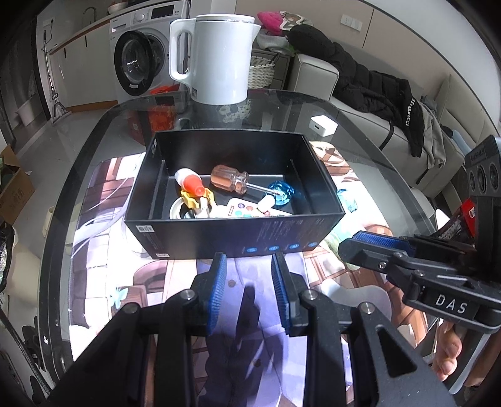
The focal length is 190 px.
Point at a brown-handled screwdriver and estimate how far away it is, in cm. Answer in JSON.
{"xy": [230, 180], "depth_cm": 21.3}
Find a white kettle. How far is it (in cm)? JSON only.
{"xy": [216, 59], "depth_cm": 31.0}
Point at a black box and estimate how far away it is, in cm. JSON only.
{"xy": [232, 241], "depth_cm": 15.7}
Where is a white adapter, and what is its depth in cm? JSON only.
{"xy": [322, 125], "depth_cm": 35.3}
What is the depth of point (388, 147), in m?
0.84
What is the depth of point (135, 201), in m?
0.13
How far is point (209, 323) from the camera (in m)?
0.07
